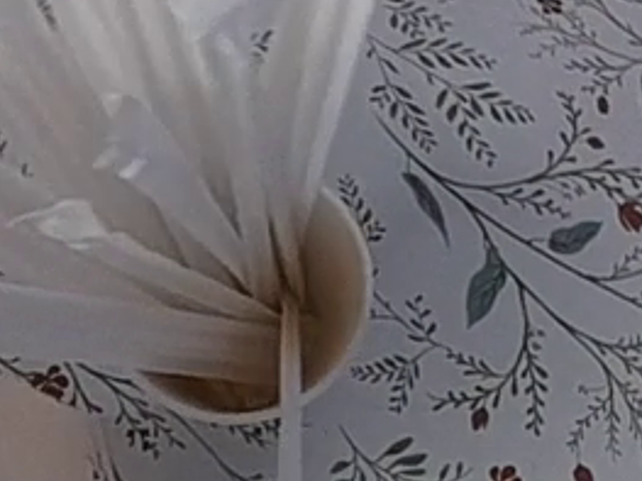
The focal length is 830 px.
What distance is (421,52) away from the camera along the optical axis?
41.6cm

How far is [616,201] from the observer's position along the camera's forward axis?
1.311 ft

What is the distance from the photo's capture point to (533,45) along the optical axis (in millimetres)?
423

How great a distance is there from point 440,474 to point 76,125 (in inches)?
9.35

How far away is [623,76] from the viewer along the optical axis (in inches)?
16.63

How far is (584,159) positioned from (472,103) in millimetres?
63

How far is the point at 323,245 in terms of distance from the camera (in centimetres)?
28.6

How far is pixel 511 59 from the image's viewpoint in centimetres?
41.9

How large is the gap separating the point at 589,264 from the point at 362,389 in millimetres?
127

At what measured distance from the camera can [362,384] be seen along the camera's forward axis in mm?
364

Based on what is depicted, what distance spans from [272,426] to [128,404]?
0.213ft

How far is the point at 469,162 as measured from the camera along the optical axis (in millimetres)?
400

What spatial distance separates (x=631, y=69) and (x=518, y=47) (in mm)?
64

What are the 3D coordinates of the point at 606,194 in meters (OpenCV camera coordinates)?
(0.142, -0.025, 0.401)

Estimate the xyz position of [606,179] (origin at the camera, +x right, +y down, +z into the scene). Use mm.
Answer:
(143, -33, 403)

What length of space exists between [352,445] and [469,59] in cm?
20.2

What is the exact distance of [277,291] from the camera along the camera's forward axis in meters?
0.283

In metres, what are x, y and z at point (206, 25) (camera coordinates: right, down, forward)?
(-0.022, -0.041, 0.155)
